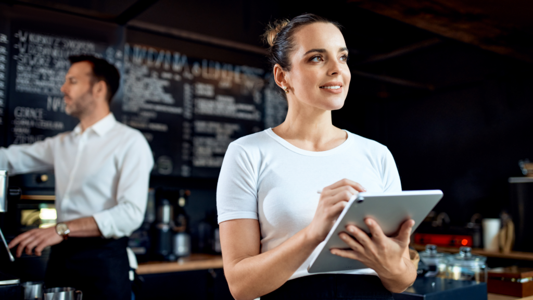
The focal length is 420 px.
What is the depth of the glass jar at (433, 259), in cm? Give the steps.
Opposite edges: (433, 244), (433, 277)
Real size ≈ 14.6 cm
Size in pixels = 277 - 244 = 33 px
Distance = focal length * real size / size in pixels = 420 * 14.6 / 33 = 185.8 cm
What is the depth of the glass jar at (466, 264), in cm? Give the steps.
Opposite edges: (446, 268), (487, 268)
Real size ≈ 17.4 cm
Size in pixels = 487 - 446 = 41 px
Distance = focal length * real size / size in pixels = 420 * 17.4 / 41 = 178.2 cm
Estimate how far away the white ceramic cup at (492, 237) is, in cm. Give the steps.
Opposite edges: (491, 218), (491, 251)
Real size ≈ 28.2 cm
Size in pixels = 251 - 218 = 33 px
Distance = focal length * real size / size in pixels = 420 * 28.2 / 33 = 358.9 cm
